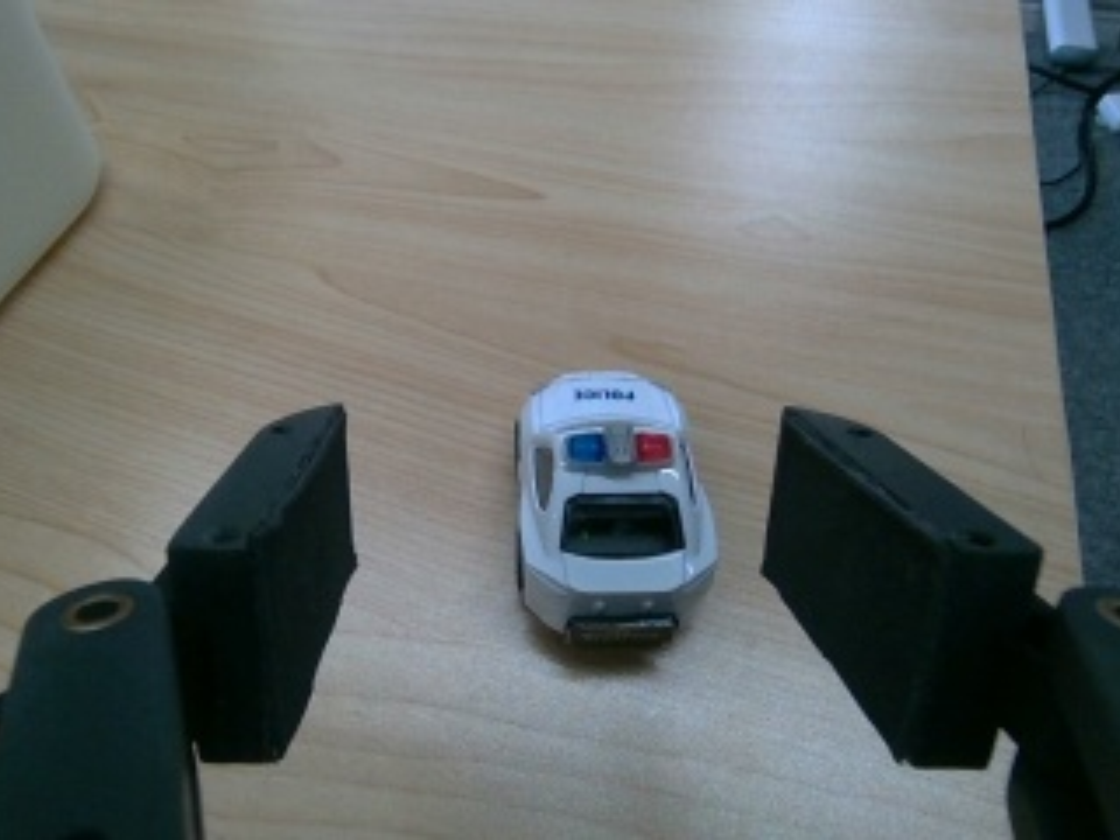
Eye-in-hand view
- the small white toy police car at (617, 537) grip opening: 3.8 cm
